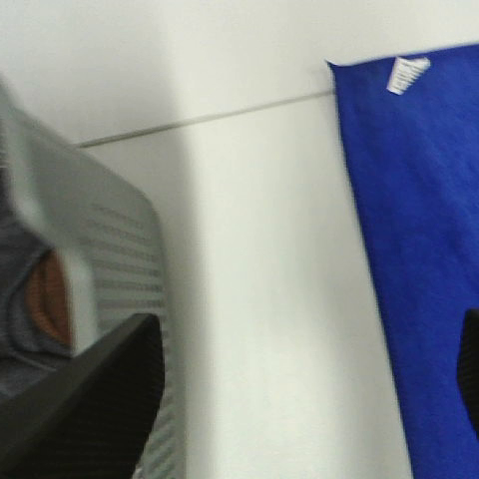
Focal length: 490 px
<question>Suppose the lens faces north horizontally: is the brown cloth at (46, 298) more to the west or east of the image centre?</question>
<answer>west</answer>
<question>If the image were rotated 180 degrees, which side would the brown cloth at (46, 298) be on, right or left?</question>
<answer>right</answer>
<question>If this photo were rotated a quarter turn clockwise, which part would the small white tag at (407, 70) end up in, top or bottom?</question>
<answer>bottom</answer>
